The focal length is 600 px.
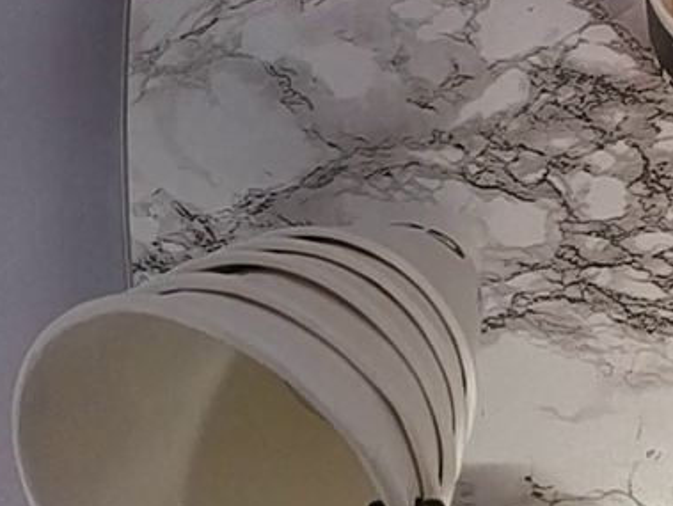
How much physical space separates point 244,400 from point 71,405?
57 mm

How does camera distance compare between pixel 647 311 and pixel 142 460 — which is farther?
pixel 647 311

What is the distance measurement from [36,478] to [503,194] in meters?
0.238

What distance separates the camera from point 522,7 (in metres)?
0.276

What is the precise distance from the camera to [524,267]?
0.281 m

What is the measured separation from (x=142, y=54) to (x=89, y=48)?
0.068 metres

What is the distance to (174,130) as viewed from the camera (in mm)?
371

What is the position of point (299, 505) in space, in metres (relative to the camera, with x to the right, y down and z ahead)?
(-0.011, 0.066, 0.149)

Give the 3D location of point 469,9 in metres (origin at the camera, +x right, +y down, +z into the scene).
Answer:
(0.068, -0.126, 0.288)

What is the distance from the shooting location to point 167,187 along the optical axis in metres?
0.374

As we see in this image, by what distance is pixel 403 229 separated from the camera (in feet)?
0.952

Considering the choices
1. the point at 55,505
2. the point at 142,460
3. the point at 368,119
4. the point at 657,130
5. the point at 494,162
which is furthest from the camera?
the point at 368,119

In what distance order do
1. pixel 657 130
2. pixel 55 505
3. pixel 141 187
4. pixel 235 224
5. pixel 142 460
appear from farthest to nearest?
pixel 141 187
pixel 235 224
pixel 657 130
pixel 142 460
pixel 55 505

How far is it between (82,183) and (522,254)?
30.5 cm

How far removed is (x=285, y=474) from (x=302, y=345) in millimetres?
80

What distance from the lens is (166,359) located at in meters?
0.144

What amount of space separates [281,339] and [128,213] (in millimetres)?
329

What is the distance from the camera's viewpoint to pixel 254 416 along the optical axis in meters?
0.168

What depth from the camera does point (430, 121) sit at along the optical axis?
299 mm

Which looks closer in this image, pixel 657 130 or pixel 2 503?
pixel 657 130

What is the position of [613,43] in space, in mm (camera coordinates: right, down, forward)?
(134, -102, 257)

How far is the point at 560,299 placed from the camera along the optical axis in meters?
0.274

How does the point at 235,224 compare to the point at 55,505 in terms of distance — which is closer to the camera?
the point at 55,505
